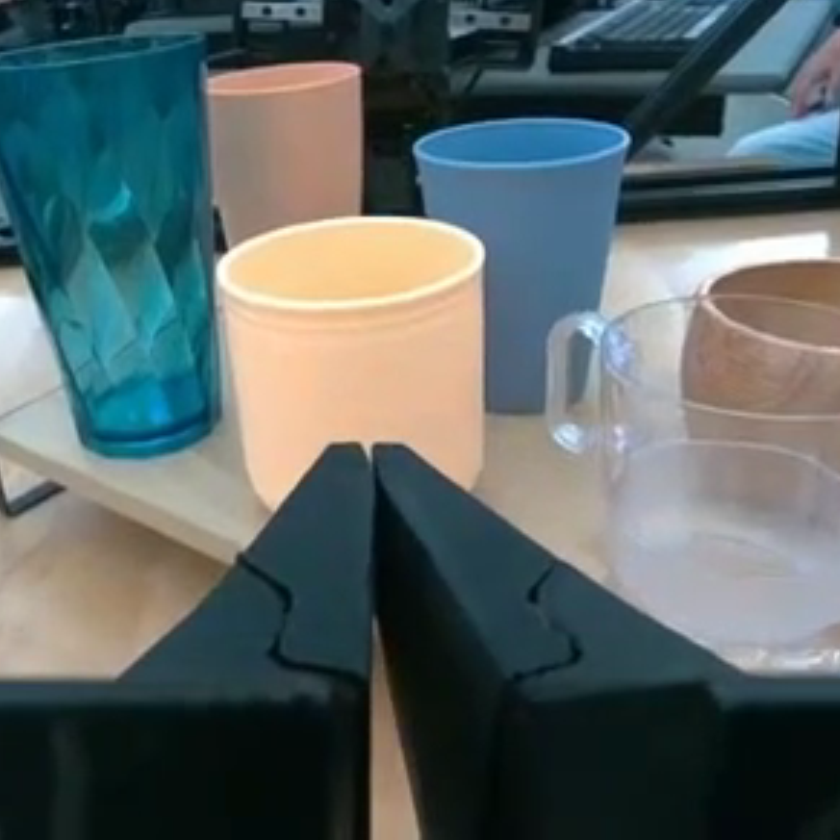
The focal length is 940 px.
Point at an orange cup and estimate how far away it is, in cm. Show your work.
Location: (313, 394)
Edges: (230, 370), (480, 344)
Size in the image = √((480 - 230)² + (370 - 344)²) = 251 px
True size ≈ 7.8 cm
Distance = focal length · true size / size in the image = 940 · 7.8 / 251 = 29.2 cm
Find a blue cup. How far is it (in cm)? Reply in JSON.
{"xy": [523, 174], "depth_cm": 32.6}
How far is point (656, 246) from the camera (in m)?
0.67
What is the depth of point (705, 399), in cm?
28.9
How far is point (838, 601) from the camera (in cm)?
25.3
